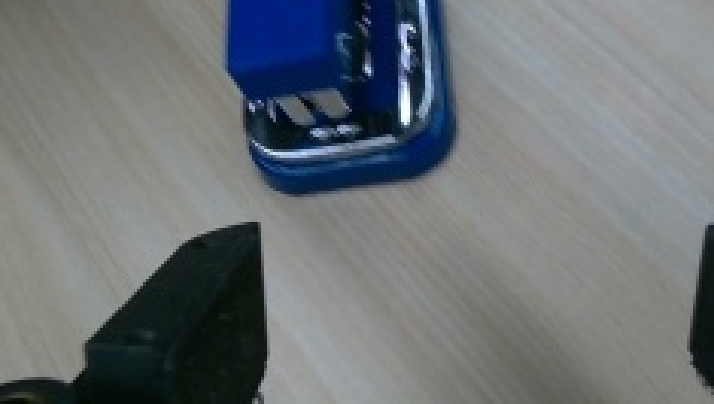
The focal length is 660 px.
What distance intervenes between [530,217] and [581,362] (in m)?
0.039

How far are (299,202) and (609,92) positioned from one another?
0.090m

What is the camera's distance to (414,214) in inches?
6.97

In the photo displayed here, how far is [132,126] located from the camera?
215 millimetres

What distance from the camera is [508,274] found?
0.164 metres

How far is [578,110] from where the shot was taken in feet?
0.566

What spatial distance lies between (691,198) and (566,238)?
1.26 inches

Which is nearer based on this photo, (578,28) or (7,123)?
(578,28)

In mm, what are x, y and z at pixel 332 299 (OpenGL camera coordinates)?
(-6, -26, -176)

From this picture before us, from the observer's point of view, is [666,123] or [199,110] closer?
[666,123]

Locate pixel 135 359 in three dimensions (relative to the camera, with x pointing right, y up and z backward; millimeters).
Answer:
(-21, -15, -66)

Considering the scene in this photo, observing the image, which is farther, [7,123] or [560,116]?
[7,123]

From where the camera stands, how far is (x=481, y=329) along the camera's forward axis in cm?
16.2

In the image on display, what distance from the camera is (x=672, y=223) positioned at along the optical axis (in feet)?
0.511

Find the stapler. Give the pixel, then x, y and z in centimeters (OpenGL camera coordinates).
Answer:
(338, 10), at (-0.4, 4.1, -14.4)

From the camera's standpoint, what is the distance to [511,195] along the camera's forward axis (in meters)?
0.171

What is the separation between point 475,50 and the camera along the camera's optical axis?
18.8cm
